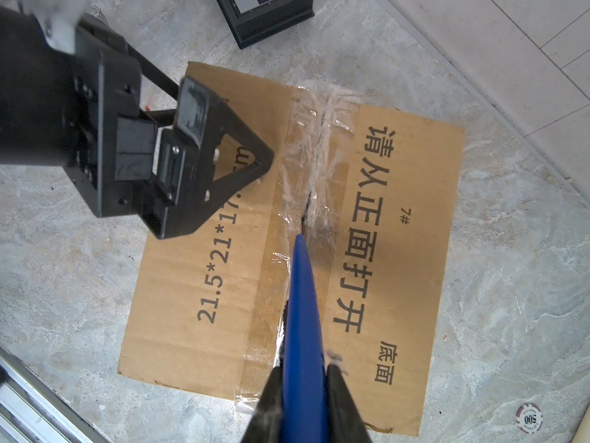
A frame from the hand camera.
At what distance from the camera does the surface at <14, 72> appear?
0.095 m
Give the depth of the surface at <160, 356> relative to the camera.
0.160 m
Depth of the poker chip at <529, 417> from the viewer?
0.349 m
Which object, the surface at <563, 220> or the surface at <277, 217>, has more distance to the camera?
the surface at <563, 220>
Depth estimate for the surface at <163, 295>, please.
0.166 m
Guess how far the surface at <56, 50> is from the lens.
0.102 m
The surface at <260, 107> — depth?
0.183 m
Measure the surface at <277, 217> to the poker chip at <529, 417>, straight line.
0.492 m
